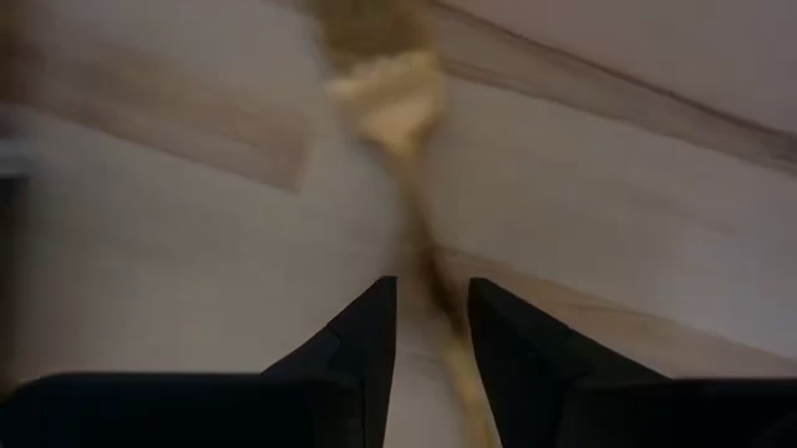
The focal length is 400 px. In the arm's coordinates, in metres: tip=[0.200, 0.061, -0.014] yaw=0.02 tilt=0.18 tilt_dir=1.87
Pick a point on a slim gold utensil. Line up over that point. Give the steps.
Slim gold utensil: at (399, 113)
Spot straight below the gripper: (437, 290)
Error right in the image ≈ -0.011 m
Error up in the image ≈ 0.049 m
Image right, in the arm's axes = (cos(yaw), sin(yaw)) = (cos(0.02), sin(0.02)) = (1.000, 0.020)
Image up, in the arm's axes = (-sin(yaw), cos(yaw)) = (-0.020, 1.000)
Move = error right × image right + error up × image up = -0.011 × (1.000, 0.020) + 0.049 × (-0.020, 1.000) = (-0.012, 0.049) m
New position = tip + move = (0.200, 0.061) + (-0.012, 0.049) = (0.188, 0.110) m
Distance to move = √((-0.012)² + 0.049²) = 0.050 m
Lined up to begin with (within 0.02 m)? 0.050 ≥ 0.02, so no
